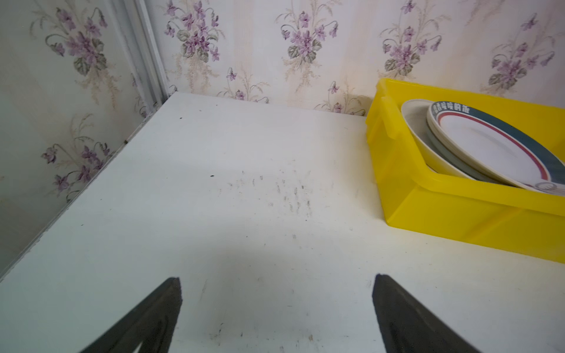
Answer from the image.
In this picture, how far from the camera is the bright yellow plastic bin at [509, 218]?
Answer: 0.199 m
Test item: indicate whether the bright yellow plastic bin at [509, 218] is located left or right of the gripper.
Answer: Right
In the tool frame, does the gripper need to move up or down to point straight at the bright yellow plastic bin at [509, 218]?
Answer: Down
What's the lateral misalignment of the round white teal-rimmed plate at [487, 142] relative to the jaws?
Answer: Right: 0.321 m
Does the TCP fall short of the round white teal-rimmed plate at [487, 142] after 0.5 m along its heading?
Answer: No
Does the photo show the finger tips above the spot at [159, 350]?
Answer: Yes
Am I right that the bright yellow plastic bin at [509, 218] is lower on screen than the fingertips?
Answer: No
